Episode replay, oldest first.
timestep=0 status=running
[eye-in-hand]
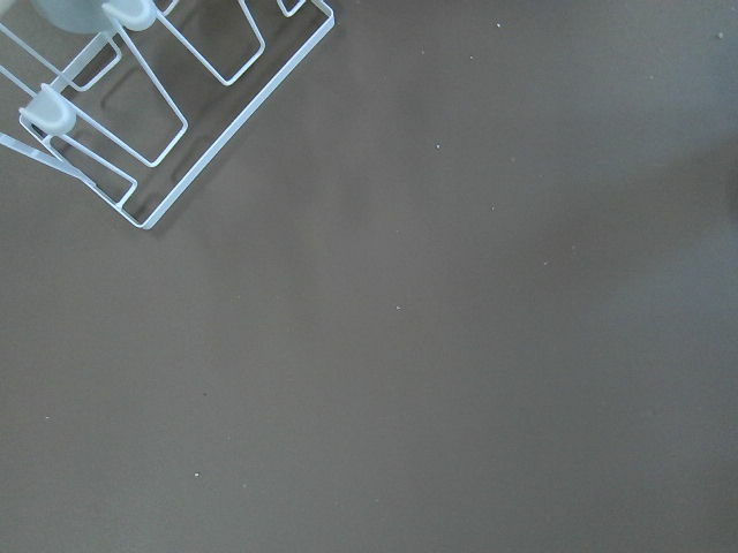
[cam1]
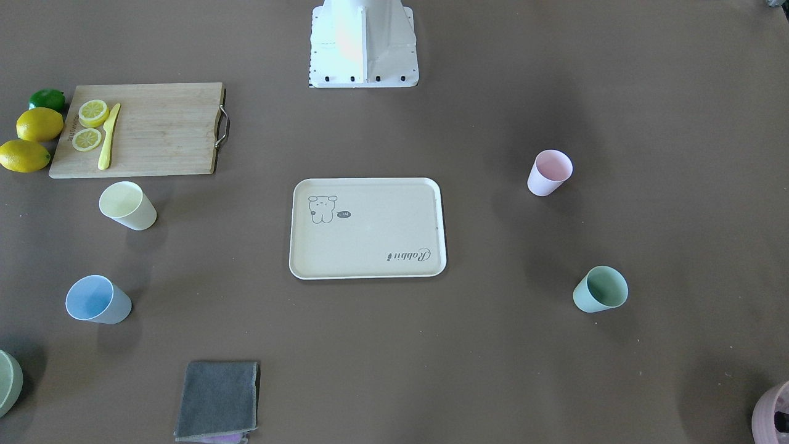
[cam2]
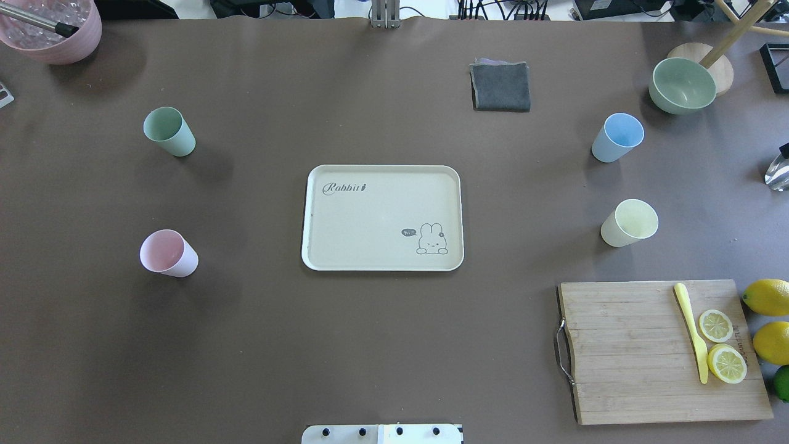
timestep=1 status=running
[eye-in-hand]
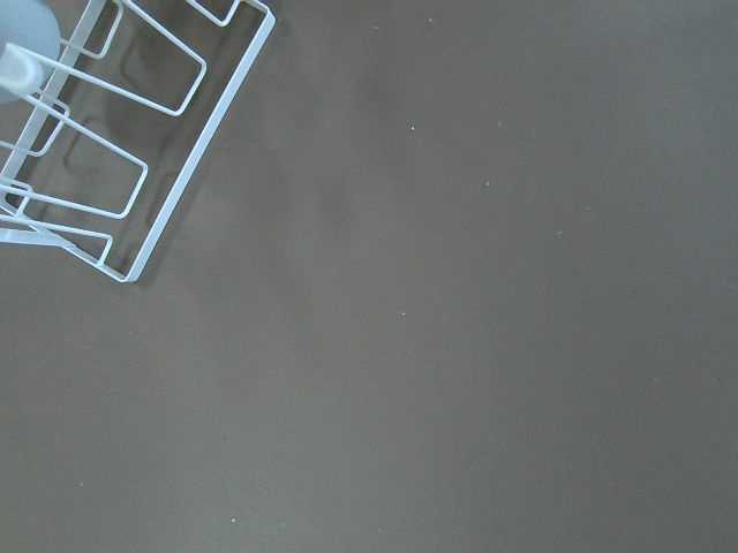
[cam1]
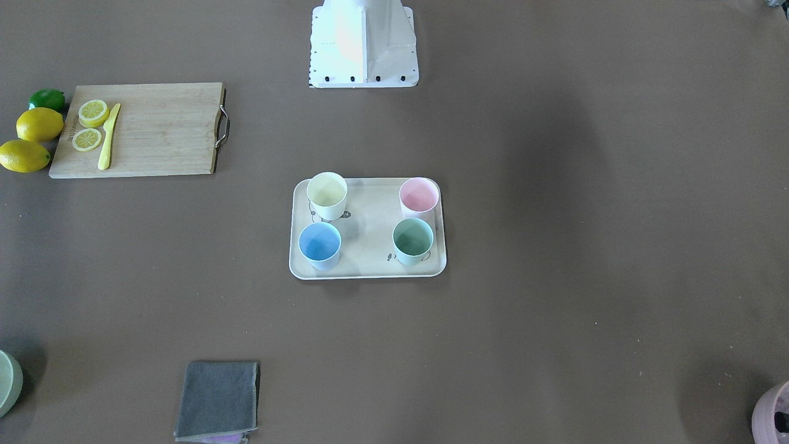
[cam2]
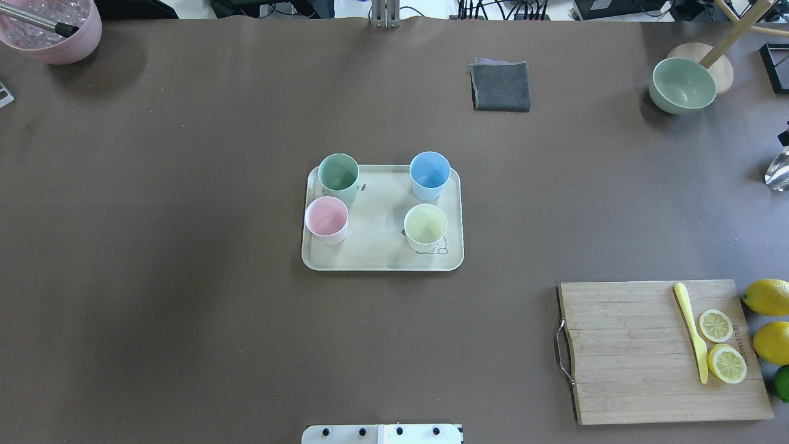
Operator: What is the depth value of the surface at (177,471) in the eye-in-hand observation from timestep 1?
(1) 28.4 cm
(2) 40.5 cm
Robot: 2
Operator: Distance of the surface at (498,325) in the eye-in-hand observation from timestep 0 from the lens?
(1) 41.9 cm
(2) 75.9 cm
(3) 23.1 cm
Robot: 1
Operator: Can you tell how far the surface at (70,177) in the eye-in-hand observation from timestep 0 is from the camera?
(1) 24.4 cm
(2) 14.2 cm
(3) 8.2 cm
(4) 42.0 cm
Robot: 4
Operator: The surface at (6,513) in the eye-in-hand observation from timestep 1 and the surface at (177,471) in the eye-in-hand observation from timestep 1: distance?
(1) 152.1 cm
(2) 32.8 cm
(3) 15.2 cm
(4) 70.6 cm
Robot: 3
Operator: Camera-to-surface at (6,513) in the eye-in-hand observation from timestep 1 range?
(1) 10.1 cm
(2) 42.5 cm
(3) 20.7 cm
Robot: 2
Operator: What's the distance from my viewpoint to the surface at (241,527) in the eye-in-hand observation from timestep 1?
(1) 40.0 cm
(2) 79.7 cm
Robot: 1
